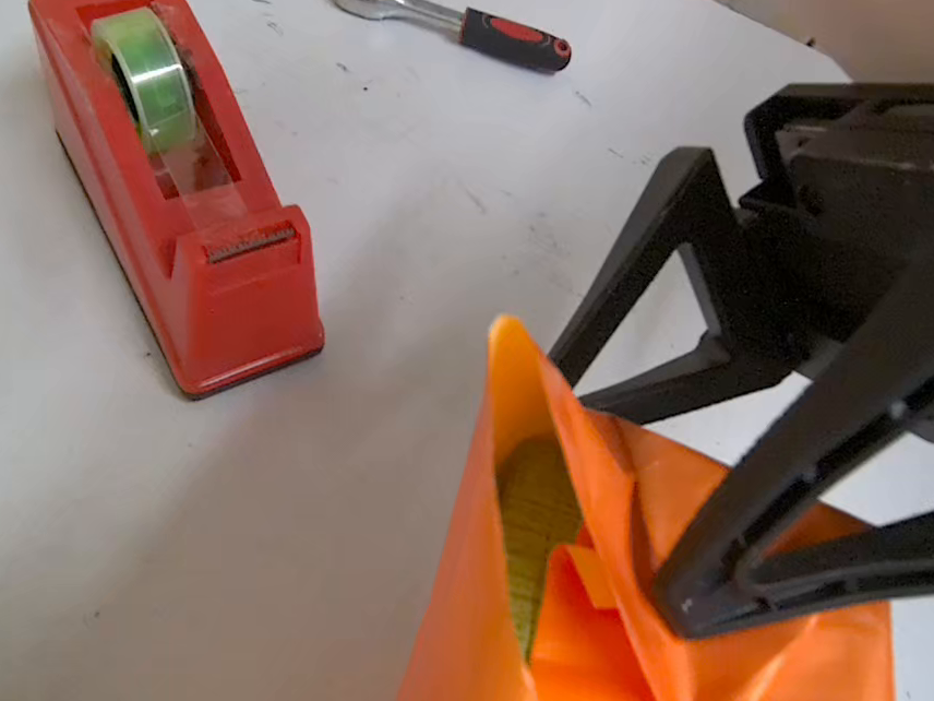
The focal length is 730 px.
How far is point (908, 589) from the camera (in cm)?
13.2
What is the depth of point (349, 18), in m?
0.426
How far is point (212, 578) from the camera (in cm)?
25.4
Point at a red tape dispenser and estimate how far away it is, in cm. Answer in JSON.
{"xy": [216, 253], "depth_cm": 23.8}
